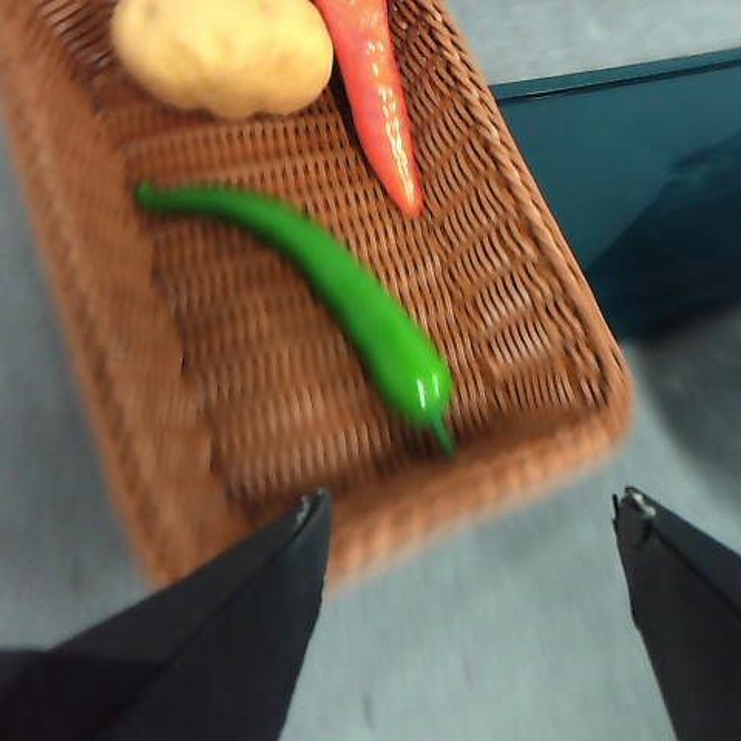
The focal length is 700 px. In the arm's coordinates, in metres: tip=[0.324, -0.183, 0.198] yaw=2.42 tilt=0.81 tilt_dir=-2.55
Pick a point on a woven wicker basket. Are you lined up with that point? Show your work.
Woven wicker basket: at (511, 294)
Going straight down, the gripper lands at: (364, 608)
Offset right in the image ≈ 0.052 m
Offset up in the image ≈ 0.133 m
Image right, in the arm's axes = (cos(yaw), sin(yaw)) = (cos(2.42), sin(2.42)) = (-0.751, 0.661)
Image up, in the arm's axes = (-sin(yaw), cos(yaw)) = (-0.661, -0.751)
Move = offset right × image right + offset up × image up = 0.052 × (-0.751, 0.661) + 0.133 × (-0.661, -0.751) = (-0.127, -0.066) m
New position = tip + move = (0.324, -0.183) + (-0.127, -0.066) = (0.197, -0.249) m
Distance to move = √((-0.127)² + (-0.066)²) = 0.143 m
Lined up (within 0.02 m)? 0.143 ≥ 0.02, so no
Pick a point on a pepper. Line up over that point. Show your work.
Pepper: at (341, 294)
Going straight down, the gripper lands at: (364, 608)
Offset right in the image ≈ -0.023 m
Offset up in the image ≈ 0.122 m
Image right, in the arm's axes = (cos(yaw), sin(yaw)) = (cos(2.42), sin(2.42)) = (-0.751, 0.661)
Image up, in the arm's axes = (-sin(yaw), cos(yaw)) = (-0.661, -0.751)
Move = offset right × image right + offset up × image up = -0.023 × (-0.751, 0.661) + 0.122 × (-0.661, -0.751) = (-0.063, -0.107) m
New position = tip + move = (0.324, -0.183) + (-0.063, -0.107) = (0.261, -0.290) m
Distance to move = √((-0.063)² + (-0.107)²) = 0.124 m
Already lined up (within 0.02 m)? 0.124 ≥ 0.02, so no
